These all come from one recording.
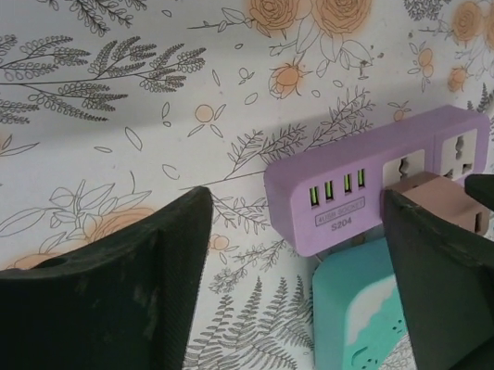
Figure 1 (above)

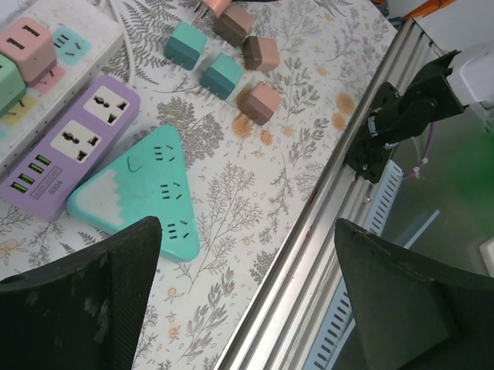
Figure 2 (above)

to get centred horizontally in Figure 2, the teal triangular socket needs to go right.
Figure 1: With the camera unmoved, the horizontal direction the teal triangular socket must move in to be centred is left.
